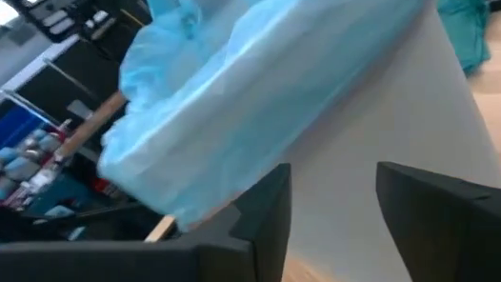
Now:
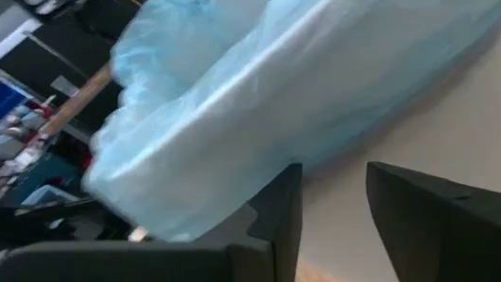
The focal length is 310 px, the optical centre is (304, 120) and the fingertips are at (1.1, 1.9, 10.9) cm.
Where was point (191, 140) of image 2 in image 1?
[183, 125]
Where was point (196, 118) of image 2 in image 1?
[186, 105]
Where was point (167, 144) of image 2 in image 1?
[164, 127]
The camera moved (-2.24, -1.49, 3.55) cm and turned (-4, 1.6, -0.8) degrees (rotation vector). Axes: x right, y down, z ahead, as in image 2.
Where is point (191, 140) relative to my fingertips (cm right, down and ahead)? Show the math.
In image 1: (183, 125)
Lens distortion: small
With the camera's turn undone = (183, 125) rotated by (4, -1.6, 0.8) degrees = (173, 101)
Shift in y = 101 − 140 = -39 px
Pixels from centre = 101 − 120 = -19 px
Depth = (focal length × move down − pixels from centre × move ahead) ÷ shift = (310 × (-1.49) − (-19) × 3.55) ÷ (-39) = (-461.9 − (-67.45)) ÷ (-39) = -394.45 ÷ (-39) = 10.1 cm
Right of the camera = (x − centre x) × depth ÷ focal length = (191 − 304) × 10.1 ÷ 310 = -3.7 cm
Down from the camera = (y − centre y) × depth ÷ focal length = (140 − 120) × 10.1 ÷ 310 = 0.7 cm
From the fingertips = (right, down, depth) − fingertips = (-3.7, 0.7, 10.1) − (1.1, 1.9, 10.9) = (-4.8, -1.2, -0.8) cm
Between the fingers? maybe
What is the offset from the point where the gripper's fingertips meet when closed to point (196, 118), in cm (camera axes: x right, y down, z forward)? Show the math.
In image 1: (186, 105)
Lens distortion: small
With the camera's turn undone = (186, 105) rotated by (4, -1.6, 0.8) degrees = (176, 81)
Shift in y = 81 − 118 = -37 px
Pixels from centre = 81 − 120 = -39 px
Depth = (focal length × move down − pixels from centre × move ahead) ÷ shift = (310 × (-1.49) − (-39) × 3.55) ÷ (-37) = (-461.9 − (-138.45)) ÷ (-37) = -323.45 ÷ (-37) = 8.7 cm
Right of the camera = (x − centre x) × depth ÷ focal length = (196 − 304) × 8.7 ÷ 310 = -3.0 cm
Down from the camera = (y − centre y) × depth ÷ focal length = (118 − 120) × 8.7 ÷ 310 = -0.1 cm
From the fingertips = (right, down, depth) − fingertips = (-3.0, -0.1, 8.7) − (1.1, 1.9, 10.9) = (-4.1, -2.0, -2.2) cm
Between the fingers? no
